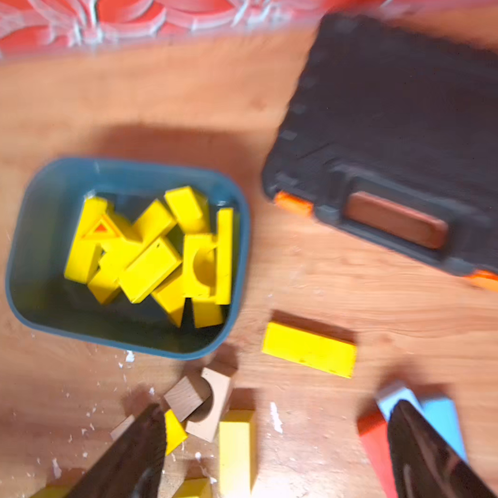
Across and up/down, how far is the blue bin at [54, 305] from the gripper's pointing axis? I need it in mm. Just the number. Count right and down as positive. [-252, 130]
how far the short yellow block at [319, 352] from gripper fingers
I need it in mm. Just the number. 231
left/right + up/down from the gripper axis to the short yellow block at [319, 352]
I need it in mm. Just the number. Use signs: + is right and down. [36, 147]
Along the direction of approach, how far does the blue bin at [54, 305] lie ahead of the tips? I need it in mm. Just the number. 219
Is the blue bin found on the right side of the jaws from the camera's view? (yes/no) No
